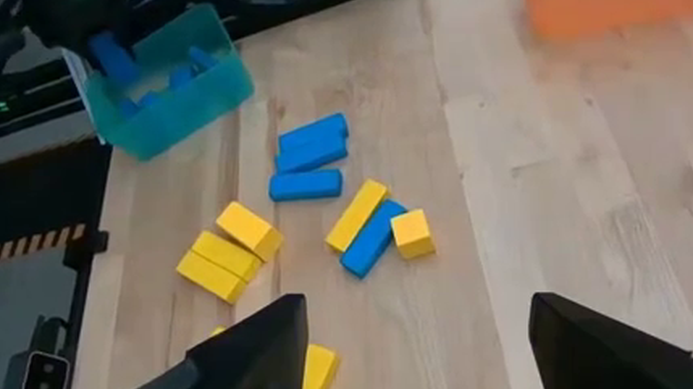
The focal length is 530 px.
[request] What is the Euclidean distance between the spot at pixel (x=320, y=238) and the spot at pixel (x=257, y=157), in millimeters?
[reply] Estimated: 140mm.
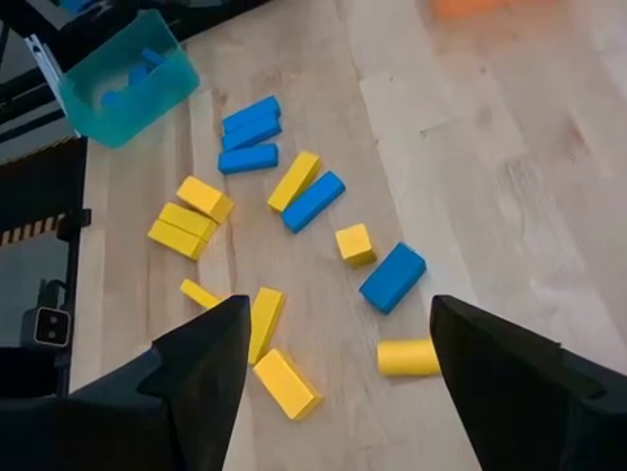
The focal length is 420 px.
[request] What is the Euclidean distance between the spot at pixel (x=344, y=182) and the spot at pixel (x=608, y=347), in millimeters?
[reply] Estimated: 283mm.
